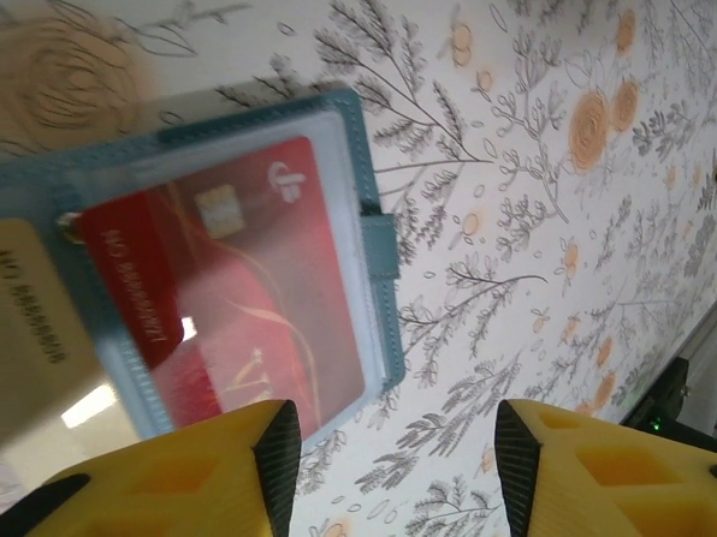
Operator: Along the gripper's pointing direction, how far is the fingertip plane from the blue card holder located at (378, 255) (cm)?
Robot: 5.9 cm
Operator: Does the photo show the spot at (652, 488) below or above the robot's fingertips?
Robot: below
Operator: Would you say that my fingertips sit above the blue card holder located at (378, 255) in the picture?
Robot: no
